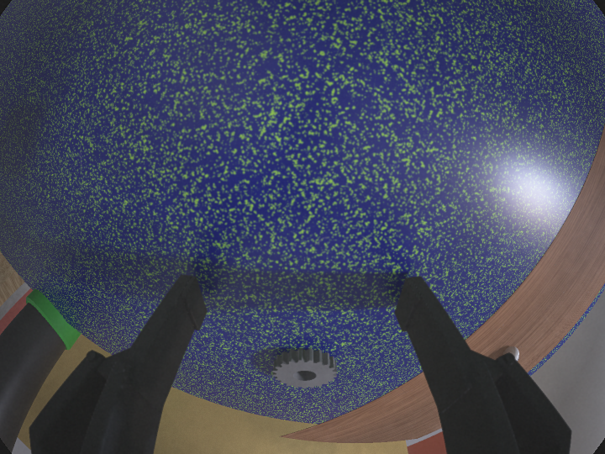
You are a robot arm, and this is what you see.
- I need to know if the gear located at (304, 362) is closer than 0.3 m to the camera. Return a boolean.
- true
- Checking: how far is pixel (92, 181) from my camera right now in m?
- 0.083 m
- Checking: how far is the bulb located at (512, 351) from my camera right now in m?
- 0.136 m
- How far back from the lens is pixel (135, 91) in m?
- 0.066 m
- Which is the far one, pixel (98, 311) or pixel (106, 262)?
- pixel (98, 311)
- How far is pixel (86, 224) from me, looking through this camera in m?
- 0.094 m
